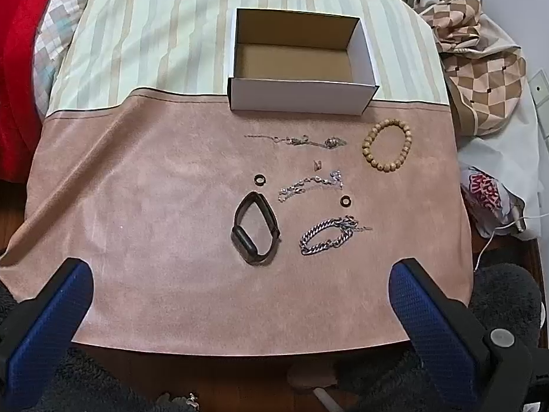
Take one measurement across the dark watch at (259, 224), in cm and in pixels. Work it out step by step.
Physical span ≈ 5.5 cm
Opposite edges: (233, 241), (274, 216)
Apparent span = sqrt((274 - 233)^2 + (241 - 216)^2) = 48 px
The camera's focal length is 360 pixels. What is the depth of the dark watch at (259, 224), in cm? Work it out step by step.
Distance = focal length * physical span / apparent span = 360 * 5.5 / 48 = 41.2 cm
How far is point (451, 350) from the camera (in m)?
0.069
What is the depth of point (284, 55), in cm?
50.8
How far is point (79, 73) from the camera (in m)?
0.483
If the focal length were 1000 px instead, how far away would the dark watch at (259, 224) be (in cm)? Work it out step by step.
Distance = focal length * physical span / apparent span = 1000 * 5.5 / 48 = 114.6 cm
